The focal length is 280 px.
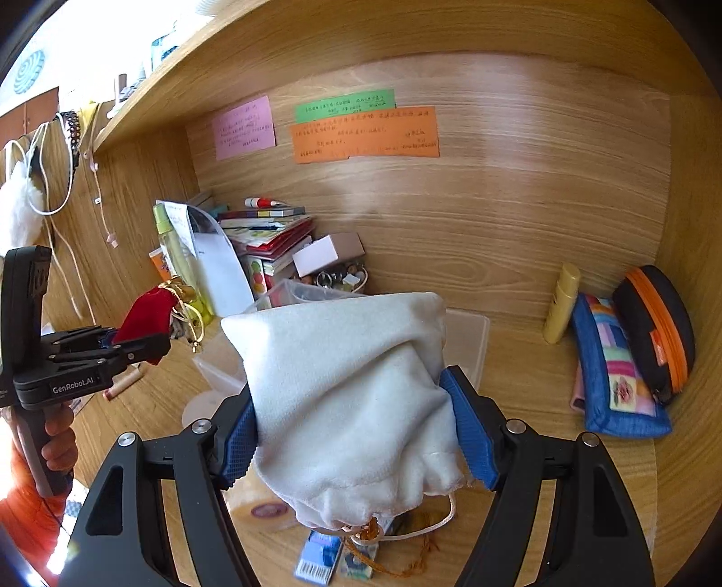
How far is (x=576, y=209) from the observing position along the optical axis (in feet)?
0.785

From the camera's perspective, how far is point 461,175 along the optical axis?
289mm

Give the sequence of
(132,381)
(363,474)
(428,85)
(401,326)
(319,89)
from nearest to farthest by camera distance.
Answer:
1. (363,474)
2. (401,326)
3. (428,85)
4. (319,89)
5. (132,381)

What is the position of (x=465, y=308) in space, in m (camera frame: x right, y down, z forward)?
(0.157, 0.013, 0.380)

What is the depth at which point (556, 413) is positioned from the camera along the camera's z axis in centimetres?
21.5

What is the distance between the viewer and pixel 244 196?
17.50 inches

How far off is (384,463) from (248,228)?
1.182 ft

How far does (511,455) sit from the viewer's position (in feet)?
0.200

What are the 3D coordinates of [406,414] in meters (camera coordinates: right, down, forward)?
(0.016, 0.037, 0.083)

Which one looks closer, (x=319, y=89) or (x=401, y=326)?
(x=401, y=326)

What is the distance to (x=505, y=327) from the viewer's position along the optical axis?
1.103 ft

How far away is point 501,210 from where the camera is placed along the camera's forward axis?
290 millimetres

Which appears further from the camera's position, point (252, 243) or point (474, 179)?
point (252, 243)

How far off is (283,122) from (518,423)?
16.86 inches

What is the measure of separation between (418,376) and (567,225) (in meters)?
0.305

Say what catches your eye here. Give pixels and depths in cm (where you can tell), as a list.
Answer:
- orange-zip case (654, 325)
- blue patchwork pouch (618, 375)
- bulky white cloth pouch (357, 398): 8.8 cm
- yellow tube (562, 309): 26.0 cm

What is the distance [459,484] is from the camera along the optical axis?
8.0 centimetres

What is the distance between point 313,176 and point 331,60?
0.175 m
